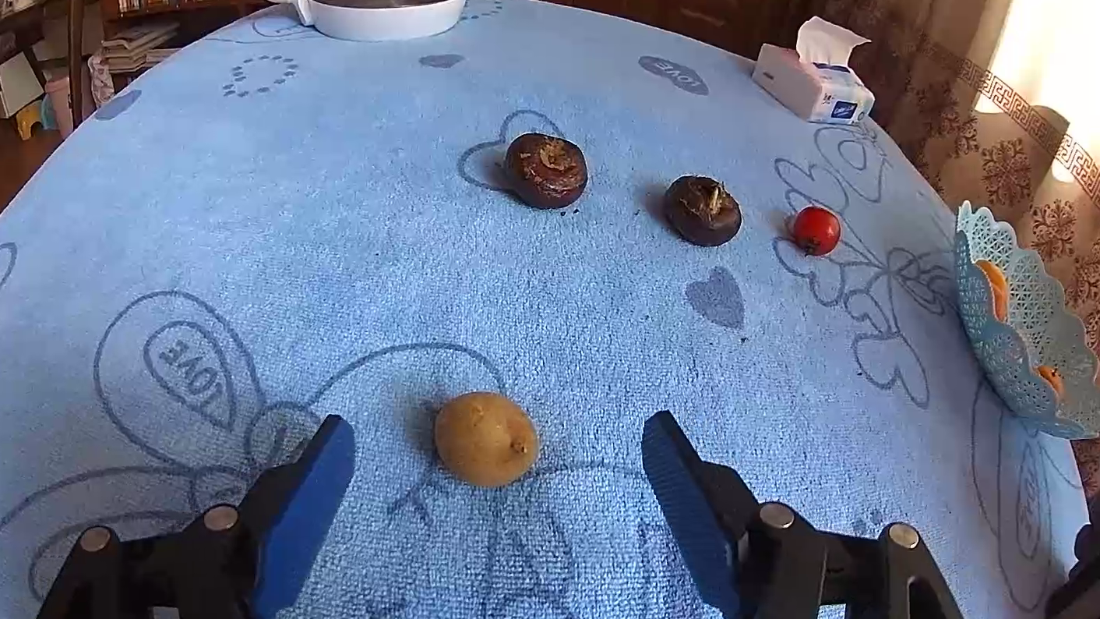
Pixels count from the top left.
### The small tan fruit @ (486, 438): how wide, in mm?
29mm

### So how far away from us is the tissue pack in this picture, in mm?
355mm

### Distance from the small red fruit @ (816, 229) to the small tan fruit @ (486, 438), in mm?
219mm

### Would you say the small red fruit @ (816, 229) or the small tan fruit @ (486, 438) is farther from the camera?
The small red fruit

